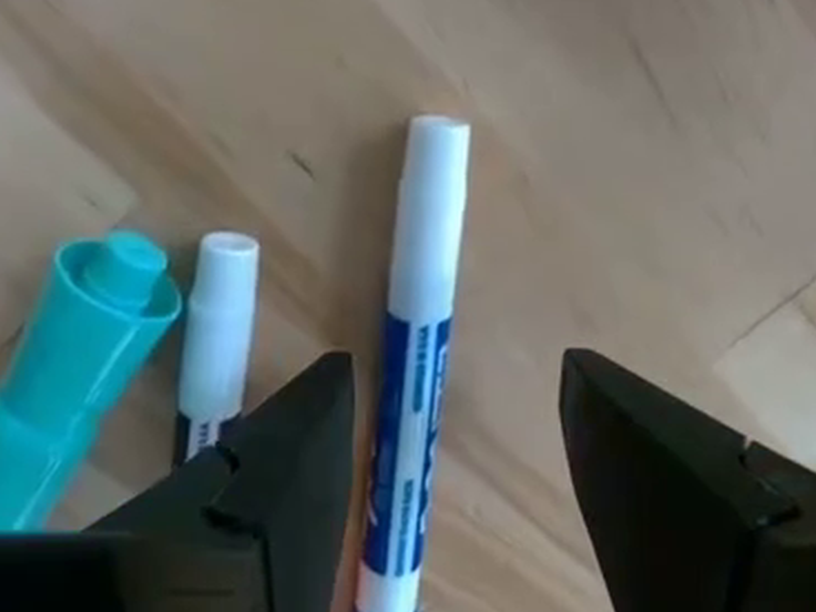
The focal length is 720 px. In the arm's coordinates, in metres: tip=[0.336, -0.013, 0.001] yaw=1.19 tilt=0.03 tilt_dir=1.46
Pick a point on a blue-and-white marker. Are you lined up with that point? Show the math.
Blue-and-white marker: pixel (413, 389)
Going straight down, the gripper lands at: (459, 351)
Gap right in the picture ≈ -0.007 m
Gap up in the picture ≈ -0.003 m
Picture right, in the arm's axes = (cos(yaw), sin(yaw)) = (cos(1.19), sin(1.19)) = (0.372, 0.928)
Picture up, in the arm's axes = (-sin(yaw), cos(yaw)) = (-0.928, 0.372)
Move = gap right × picture right + gap up × picture up = -0.007 × (0.372, 0.928) + (-0.003) × (-0.928, 0.372) = (0.000, -0.008) m
Target = tip + move = (0.336, -0.013) + (0.000, -0.008) = (0.336, -0.021) m
Length of the move = √(0.000² + (-0.008)²) = 0.008 m
Lined up (within 0.02 m)? 0.008 < 0.02, so yes
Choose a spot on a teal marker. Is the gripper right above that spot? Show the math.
Teal marker: pixel (38, 400)
Going straight down, the gripper lands at: (459, 351)
Gap right in the picture ≈ -0.061 m
Gap up in the picture ≈ 0.001 m
Picture right, in the arm's axes = (cos(yaw), sin(yaw)) = (cos(1.19), sin(1.19)) = (0.372, 0.928)
Picture up, in the arm's axes = (-sin(yaw), cos(yaw)) = (-0.928, 0.372)
Move = gap right × picture right + gap up × picture up = -0.061 × (0.372, 0.928) + 0.001 × (-0.928, 0.372) = (-0.024, -0.056) m
Target = tip + move = (0.336, -0.013) + (-0.024, -0.056) = (0.312, -0.069) m
Length of the move = √((-0.024)² + (-0.056)²) = 0.061 m
Lined up (within 0.02 m)? 0.061 ≥ 0.02, so no
